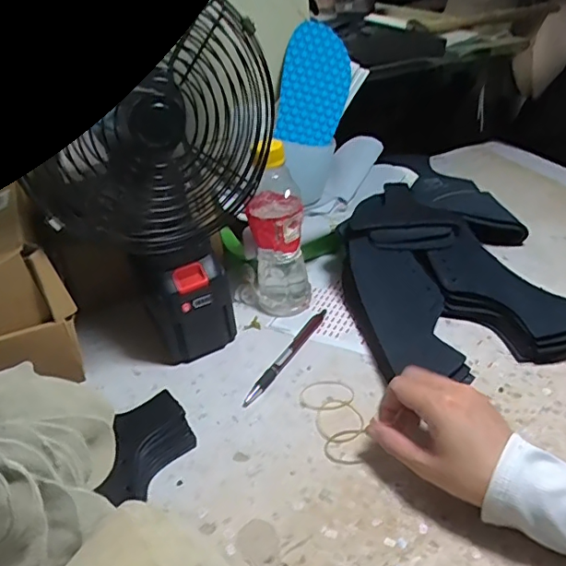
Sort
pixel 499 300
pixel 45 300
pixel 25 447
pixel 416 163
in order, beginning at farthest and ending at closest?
pixel 416 163 > pixel 499 300 > pixel 45 300 > pixel 25 447

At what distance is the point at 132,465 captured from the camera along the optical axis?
1.337ft

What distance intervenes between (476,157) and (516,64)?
4.451 ft

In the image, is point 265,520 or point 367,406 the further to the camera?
point 367,406

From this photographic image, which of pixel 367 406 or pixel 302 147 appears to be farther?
pixel 302 147

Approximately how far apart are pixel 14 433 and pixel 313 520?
214mm

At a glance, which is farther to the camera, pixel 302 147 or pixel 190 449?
pixel 302 147

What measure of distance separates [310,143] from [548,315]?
0.37 m

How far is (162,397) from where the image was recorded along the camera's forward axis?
455 millimetres

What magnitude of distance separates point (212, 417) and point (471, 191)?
0.47 metres

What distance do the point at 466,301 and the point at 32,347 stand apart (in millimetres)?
406

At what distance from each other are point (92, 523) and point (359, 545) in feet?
0.60

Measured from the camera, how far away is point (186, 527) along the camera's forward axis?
0.39 meters

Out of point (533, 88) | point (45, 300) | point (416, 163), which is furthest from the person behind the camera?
point (533, 88)

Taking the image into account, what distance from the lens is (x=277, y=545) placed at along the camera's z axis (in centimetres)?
37.7

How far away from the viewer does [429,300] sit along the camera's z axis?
1.748ft

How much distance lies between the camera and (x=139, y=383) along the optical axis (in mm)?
528

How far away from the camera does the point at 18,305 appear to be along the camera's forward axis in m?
0.43

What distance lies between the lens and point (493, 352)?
0.51m

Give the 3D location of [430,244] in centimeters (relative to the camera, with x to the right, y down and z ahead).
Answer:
(15.7, -4.1, 56.5)

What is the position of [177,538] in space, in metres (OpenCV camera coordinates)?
(-0.065, 0.157, 0.328)

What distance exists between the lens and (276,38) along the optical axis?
0.69m

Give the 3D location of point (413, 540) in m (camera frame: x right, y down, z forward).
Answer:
(0.091, 0.179, 0.371)
